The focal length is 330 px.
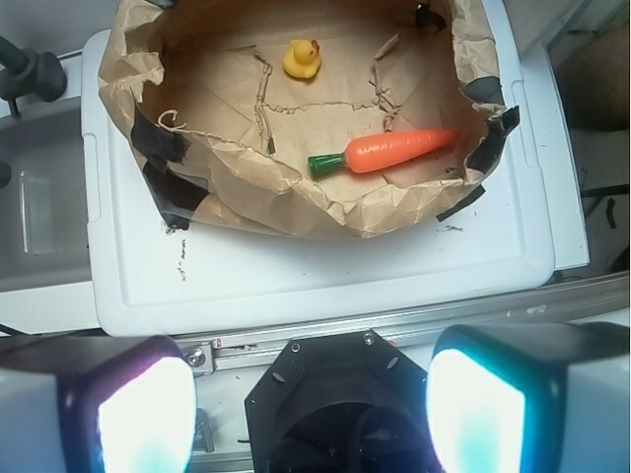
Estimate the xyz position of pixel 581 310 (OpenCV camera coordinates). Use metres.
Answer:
(0.268, 0.066, 0.287)

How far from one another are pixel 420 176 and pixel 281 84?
0.149m

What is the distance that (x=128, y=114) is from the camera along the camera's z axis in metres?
0.195

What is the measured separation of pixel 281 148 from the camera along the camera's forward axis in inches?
11.26

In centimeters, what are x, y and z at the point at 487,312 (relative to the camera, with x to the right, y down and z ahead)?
(17.1, 6.5, 28.9)

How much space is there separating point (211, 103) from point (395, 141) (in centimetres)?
16.6

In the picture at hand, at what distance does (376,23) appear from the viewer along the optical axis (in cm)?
28.4

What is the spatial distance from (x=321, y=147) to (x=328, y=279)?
117mm

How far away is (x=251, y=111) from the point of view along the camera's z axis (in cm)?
28.9

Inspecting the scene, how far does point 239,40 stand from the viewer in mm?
289

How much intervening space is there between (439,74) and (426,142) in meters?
0.066

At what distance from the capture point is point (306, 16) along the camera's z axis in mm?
283

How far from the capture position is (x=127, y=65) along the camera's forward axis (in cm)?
20.1

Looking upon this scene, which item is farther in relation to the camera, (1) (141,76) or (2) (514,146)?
(2) (514,146)

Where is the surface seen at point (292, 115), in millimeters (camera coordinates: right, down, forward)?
(-7, -112, 287)

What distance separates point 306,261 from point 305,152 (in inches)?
3.81

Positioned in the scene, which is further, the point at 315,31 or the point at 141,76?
the point at 315,31

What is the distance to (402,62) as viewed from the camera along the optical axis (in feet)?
0.931

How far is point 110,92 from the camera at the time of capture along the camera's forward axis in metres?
0.196

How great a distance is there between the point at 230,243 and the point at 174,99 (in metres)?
0.140
